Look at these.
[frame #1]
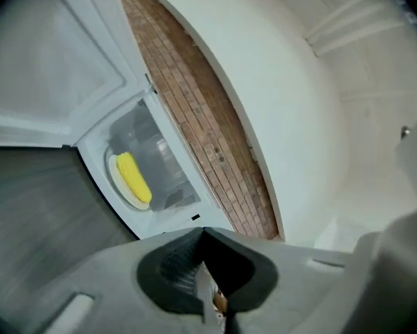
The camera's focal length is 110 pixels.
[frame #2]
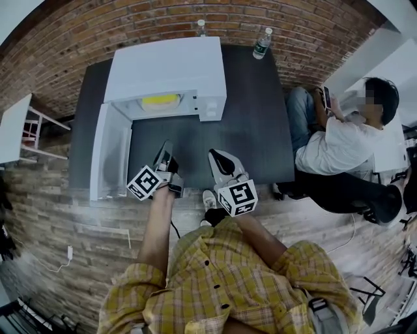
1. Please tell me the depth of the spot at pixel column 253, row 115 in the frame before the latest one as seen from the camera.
It's about 64.7cm away.
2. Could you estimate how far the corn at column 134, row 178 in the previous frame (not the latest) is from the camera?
Approximately 27.7cm.
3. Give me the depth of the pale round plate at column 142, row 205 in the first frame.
The camera is 28.2cm from the pale round plate at column 142, row 205 in the first frame.
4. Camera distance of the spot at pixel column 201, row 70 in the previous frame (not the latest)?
66.0cm, roughly.
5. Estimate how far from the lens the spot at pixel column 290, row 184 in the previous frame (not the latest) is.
80.1cm or so.
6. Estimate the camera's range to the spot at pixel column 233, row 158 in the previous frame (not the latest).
The depth is 79.5cm.
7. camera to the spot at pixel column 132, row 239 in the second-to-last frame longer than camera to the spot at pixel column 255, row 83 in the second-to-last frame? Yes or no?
no
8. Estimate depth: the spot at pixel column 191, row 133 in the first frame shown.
About 71.1cm.
